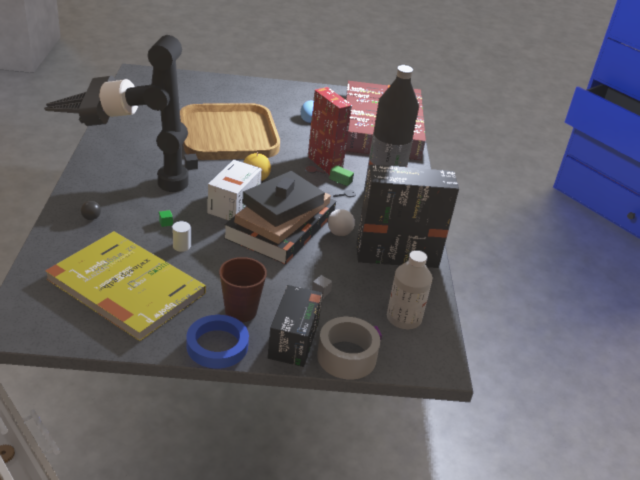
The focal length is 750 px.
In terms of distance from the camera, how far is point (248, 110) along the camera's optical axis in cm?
198.7

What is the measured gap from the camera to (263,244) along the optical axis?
4.940 feet

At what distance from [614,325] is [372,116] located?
112.1 centimetres

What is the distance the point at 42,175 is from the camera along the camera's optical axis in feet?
9.065

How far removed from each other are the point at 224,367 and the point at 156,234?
0.392 m

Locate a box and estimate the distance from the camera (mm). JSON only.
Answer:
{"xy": [405, 214], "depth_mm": 1460}

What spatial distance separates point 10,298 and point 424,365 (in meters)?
0.745

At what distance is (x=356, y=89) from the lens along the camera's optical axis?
6.679 ft

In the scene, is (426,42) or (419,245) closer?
(419,245)

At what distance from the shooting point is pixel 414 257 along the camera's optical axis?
4.340 ft

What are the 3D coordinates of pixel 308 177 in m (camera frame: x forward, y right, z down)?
(1.767, -0.027, -0.146)

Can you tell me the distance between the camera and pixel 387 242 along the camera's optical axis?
150.1cm

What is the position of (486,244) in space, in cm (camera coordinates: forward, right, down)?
(270.3, 59.7, 1.6)

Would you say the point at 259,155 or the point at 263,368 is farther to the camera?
the point at 259,155

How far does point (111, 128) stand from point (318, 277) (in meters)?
0.742

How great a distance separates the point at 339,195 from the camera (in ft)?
5.626

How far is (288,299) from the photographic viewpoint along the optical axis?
131.0 centimetres
